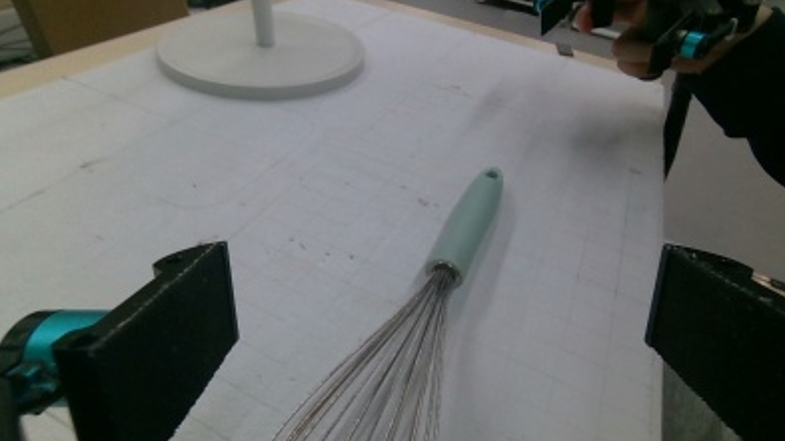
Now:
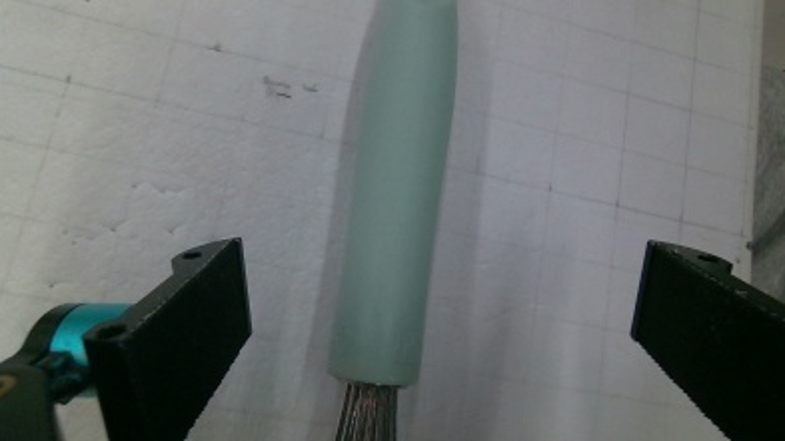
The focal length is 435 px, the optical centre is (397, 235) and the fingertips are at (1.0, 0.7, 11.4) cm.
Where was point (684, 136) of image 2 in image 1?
[616, 265]
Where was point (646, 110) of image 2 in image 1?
[594, 251]
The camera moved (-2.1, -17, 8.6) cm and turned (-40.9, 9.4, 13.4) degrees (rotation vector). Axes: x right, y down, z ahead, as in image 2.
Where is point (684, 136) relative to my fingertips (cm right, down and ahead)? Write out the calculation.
In image 1: (616, 265)
Lens distortion: small
Without the rotation = (616, 265) rotated by (40.9, -9.4, -13.4) degrees = (538, -140)
Disparity in y = -140 - 136 = -276 px
Pixels from centre = -140 - 235 = -375 px
Depth = (focal length * move down - pixels from centre * move ahead) / disparity = (435 * (-17) - (-375) * 8.6) / (-276) = (-7395 - (-3225)) / (-276) = -4170 / (-276) = 15.1 cm
Right of the camera = (x - centre x) * depth / focal length = (684 - 397) * 15.1 / 435 = 10.0 cm
Down from the camera = (y - centre y) * depth / focal length = (136 - 235) * 15.1 / 435 = -3.4 cm
From the fingertips = (right, down, depth) - fingertips = (10.0, -3.4, 15.1) - (1.0, 0.7, 11.4) = (9.0, -4.1, 3.7) cm
Between the fingers? no
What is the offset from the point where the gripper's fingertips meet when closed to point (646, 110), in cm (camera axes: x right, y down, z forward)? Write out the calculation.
In image 1: (594, 251)
Lens distortion: small
Without the rotation = (594, 251) rotated by (40.9, -9.4, -13.4) degrees = (513, -157)
Disparity in y = -157 - 110 = -267 px
Pixels from centre = -157 - 235 = -392 px
Depth = (focal length * move down - pixels from centre * move ahead) / disparity = (435 * (-17) - (-392) * 8.6) / (-267) = (-7395 - (-3371.2)) / (-267) = -4023.8 / (-267) = 15.1 cm
Right of the camera = (x - centre x) * depth / focal length = (646 - 397) * 15.1 / 435 = 8.6 cm
Down from the camera = (y - centre y) * depth / focal length = (110 - 235) * 15.1 / 435 = -4.3 cm
From the fingertips = (right, down, depth) - fingertips = (8.6, -4.3, 15.1) - (1.0, 0.7, 11.4) = (7.6, -5.0, 3.7) cm
Between the fingers? no
